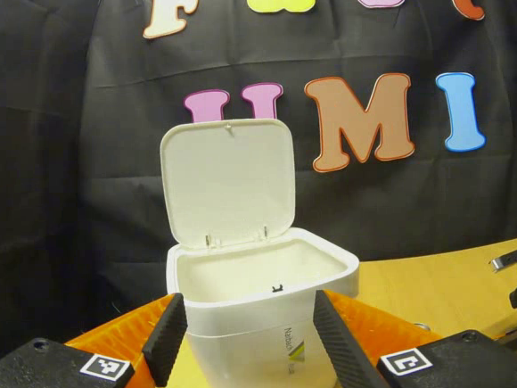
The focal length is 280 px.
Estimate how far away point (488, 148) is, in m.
0.68
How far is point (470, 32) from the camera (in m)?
0.65
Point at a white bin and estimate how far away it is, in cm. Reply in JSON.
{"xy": [250, 265], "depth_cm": 39.2}
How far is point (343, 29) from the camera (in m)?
0.75
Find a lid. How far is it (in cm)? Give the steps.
Position in the image: (226, 158)
Opposite edges: (163, 189), (294, 176)
Size in pixels = √((294 − 163)² + (189 − 176)²) = 132 px
Physical size ≈ 18.5 cm
Distance = focal length × physical size ÷ size in pixels = 280 × 18.5 ÷ 132 = 39.2 cm
